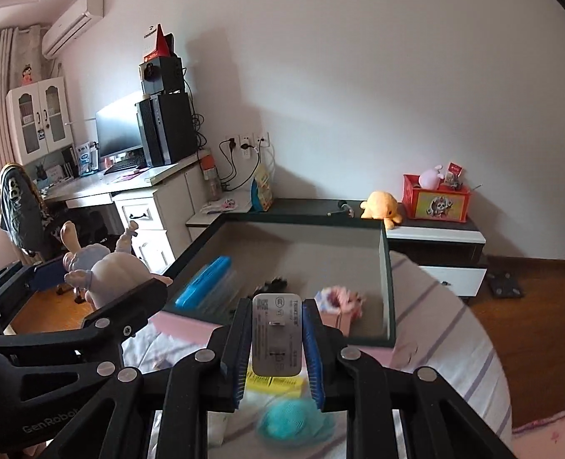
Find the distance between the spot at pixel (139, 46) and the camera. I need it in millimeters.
1162 millimeters from the camera.
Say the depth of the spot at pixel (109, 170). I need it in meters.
1.425 meters from the camera.
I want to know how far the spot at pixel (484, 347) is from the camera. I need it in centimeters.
20.0 centimeters, roughly.
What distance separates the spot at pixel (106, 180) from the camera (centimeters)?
It's roughly 120.2 centimeters from the lens.
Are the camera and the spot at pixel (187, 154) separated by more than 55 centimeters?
Yes
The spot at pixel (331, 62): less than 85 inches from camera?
Yes
